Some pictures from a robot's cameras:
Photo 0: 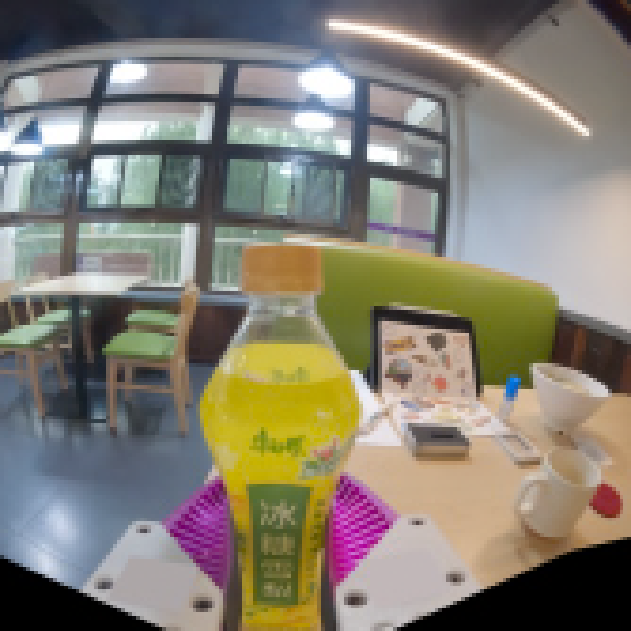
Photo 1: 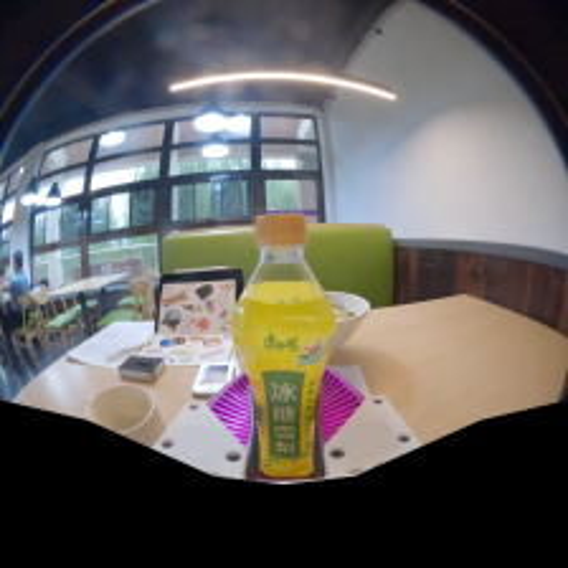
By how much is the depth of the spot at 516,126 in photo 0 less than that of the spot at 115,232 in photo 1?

0.50 m.

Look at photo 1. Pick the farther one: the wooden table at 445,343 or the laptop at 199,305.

The laptop.

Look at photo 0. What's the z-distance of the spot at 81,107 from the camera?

Roughly 2.11 m.

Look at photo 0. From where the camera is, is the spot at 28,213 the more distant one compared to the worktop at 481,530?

Yes.

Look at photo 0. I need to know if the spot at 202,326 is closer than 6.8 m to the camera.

Yes.

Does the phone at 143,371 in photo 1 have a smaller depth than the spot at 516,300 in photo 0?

Yes.

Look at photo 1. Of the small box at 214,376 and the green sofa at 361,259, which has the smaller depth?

The small box.

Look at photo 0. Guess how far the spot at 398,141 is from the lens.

Roughly 3.09 m.

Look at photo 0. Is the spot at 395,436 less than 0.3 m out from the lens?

No.

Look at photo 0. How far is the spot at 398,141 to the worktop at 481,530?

Roughly 3.59 m.

